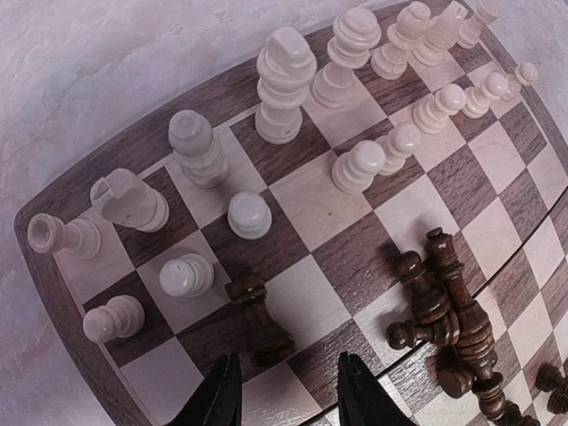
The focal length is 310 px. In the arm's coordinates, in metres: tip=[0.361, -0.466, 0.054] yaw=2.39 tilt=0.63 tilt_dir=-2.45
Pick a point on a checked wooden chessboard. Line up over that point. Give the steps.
Checked wooden chessboard: at (485, 179)
Where the gripper would land: (287, 363)
Offset right in the picture ≈ 0.098 m
Offset up in the picture ≈ 0.070 m
Picture right, in the arm's axes = (cos(yaw), sin(yaw)) = (cos(2.39), sin(2.39)) = (-0.731, 0.683)
Picture up, in the arm's axes = (-sin(yaw), cos(yaw)) = (-0.683, -0.731)
Move = offset right × picture right + offset up × picture up = 0.098 × (-0.731, 0.683) + 0.070 × (-0.683, -0.731) = (-0.119, 0.016) m
Goal = tip + move = (0.361, -0.466) + (-0.119, 0.016) = (0.242, -0.450) m
Length of the move = √((-0.119)² + 0.016²) = 0.120 m
Lined up before the move (within 0.02 m)? 0.120 ≥ 0.02, so no
